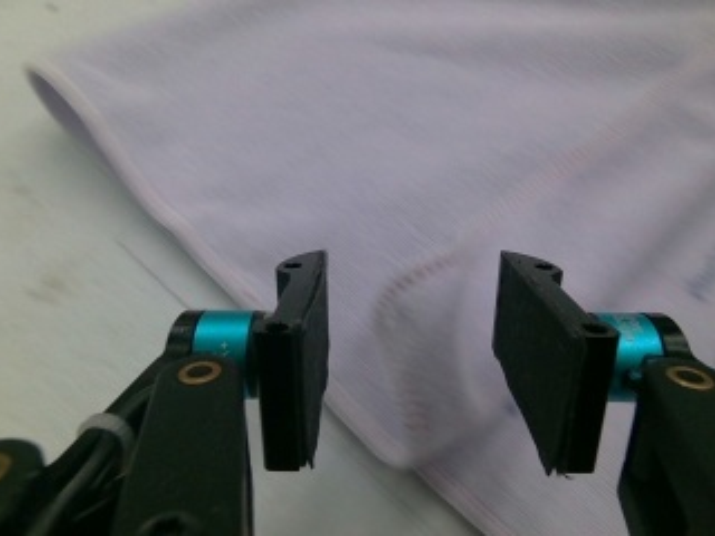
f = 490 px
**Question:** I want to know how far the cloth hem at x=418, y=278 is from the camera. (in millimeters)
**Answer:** About 170 millimeters.

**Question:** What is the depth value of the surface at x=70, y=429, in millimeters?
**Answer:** About 151 millimeters.

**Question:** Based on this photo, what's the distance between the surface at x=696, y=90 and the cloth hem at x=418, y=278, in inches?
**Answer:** About 6.8 inches.

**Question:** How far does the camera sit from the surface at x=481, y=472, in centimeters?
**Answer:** About 14.1 centimeters.

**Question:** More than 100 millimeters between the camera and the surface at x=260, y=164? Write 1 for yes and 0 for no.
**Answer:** 1

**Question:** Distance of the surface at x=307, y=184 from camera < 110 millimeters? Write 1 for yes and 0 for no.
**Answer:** 0

